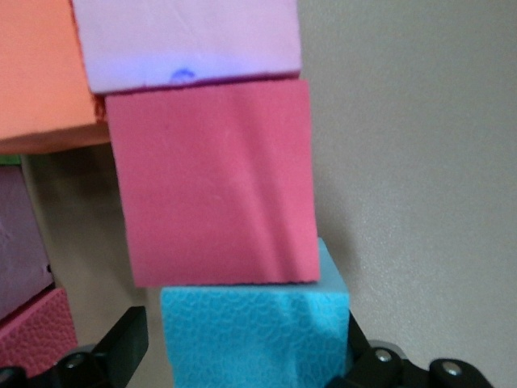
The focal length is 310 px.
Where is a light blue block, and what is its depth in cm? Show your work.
Location: (234, 335)
Edge pixels: (167, 345), (348, 308)
Apparent span = sqrt((348 - 167)^2 + (345 - 308)^2) = 185 px
Physical span: about 5.8 cm
Distance from the camera = focal length * physical span / apparent span = 310 * 5.8 / 185 = 9.7 cm
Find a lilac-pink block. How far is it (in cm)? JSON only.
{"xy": [26, 275], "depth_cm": 14.7}
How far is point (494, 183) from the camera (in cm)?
14.7
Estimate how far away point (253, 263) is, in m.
0.095
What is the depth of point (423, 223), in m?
0.151
